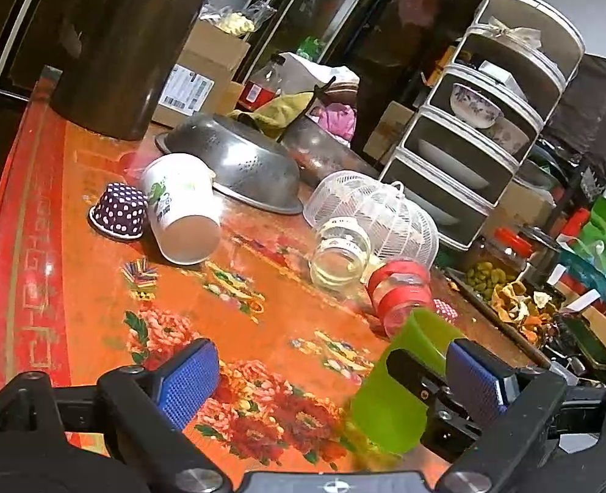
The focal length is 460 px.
[request] From the viewpoint of this shot, is the spot at pixel (578,374) under 40 centimetres away? Answer yes or no.
[reply] No
[request] is the camera less than 10 centimetres away from the spot at pixel (580,485)
Answer yes or no.
[reply] Yes
[request] Guess how far the spot at pixel (317,251) is from the lens. Tell me briefly.
[reply] The camera is 47.7 centimetres from the spot at pixel (317,251).
[request] Compute the depth of the spot at pixel (248,333) in camera coordinates. Tell me briefly.
[reply] Approximately 34.3 centimetres.
[request] Distance of the spot at pixel (311,279) from the lens? Tell me briefly.
[reply] Somewhere near 50.0 centimetres.
[request] Estimate the camera's range to the spot at pixel (462,284). Tell me briefly.
[reply] Estimated at 80.0 centimetres.
